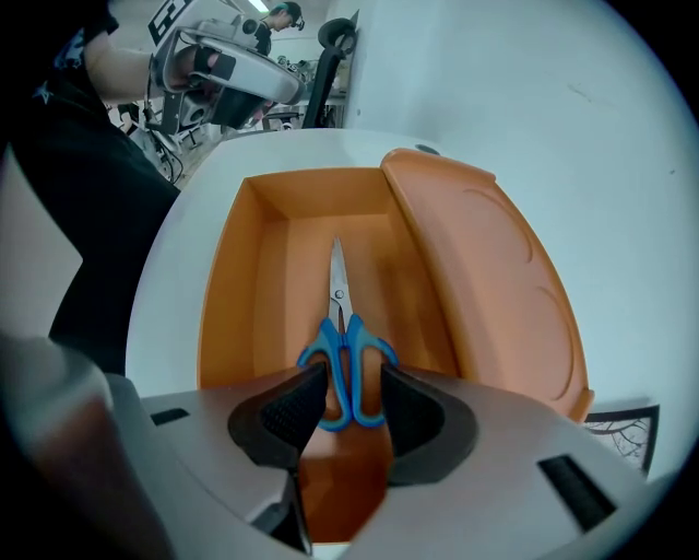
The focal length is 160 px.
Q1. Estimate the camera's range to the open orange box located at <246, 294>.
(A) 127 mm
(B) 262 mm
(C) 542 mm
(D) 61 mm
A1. A

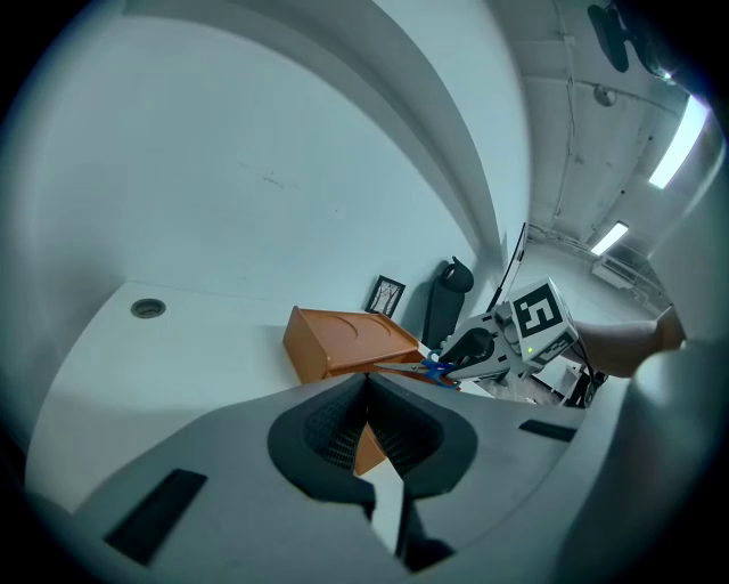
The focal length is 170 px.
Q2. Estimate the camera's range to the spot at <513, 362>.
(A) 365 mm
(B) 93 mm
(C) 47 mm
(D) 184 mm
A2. D

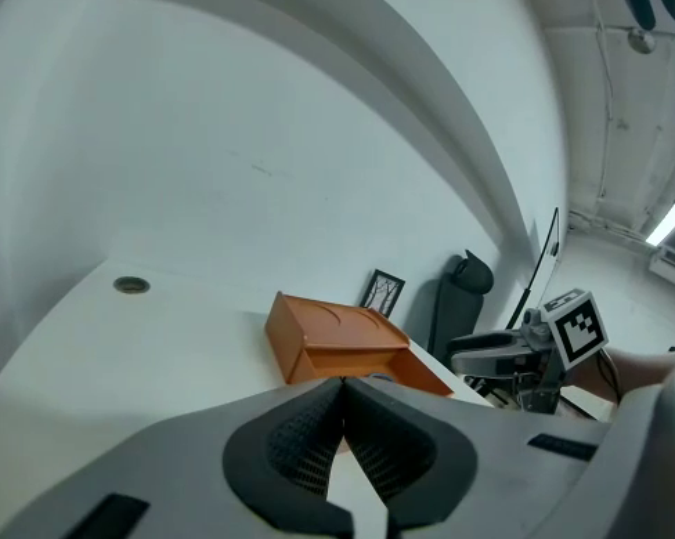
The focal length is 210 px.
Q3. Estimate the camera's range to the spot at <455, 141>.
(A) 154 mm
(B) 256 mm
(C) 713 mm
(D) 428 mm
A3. C

